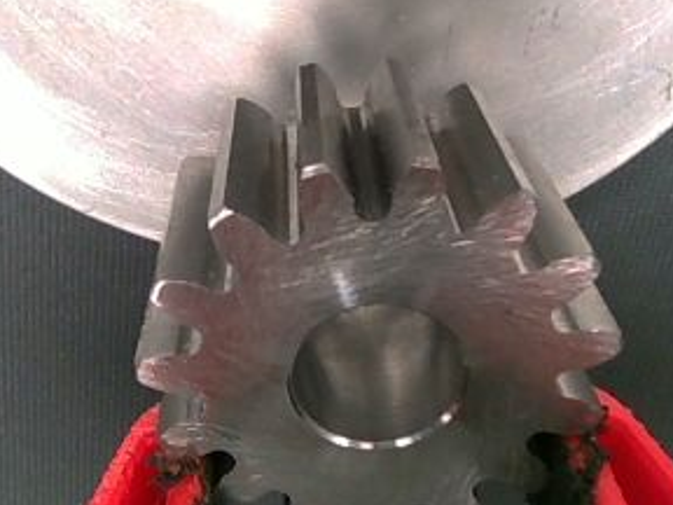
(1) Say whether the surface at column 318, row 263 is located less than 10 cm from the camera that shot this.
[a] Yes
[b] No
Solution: [a]
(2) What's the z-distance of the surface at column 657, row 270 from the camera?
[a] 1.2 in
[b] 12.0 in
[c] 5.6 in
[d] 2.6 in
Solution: [c]
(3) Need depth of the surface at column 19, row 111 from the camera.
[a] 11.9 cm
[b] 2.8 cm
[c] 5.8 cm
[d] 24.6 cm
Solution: [a]
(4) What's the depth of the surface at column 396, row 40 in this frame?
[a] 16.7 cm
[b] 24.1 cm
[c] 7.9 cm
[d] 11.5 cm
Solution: [d]
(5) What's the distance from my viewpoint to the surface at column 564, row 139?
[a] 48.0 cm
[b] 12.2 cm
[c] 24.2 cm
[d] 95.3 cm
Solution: [b]
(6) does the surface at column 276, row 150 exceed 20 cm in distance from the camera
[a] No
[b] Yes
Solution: [a]
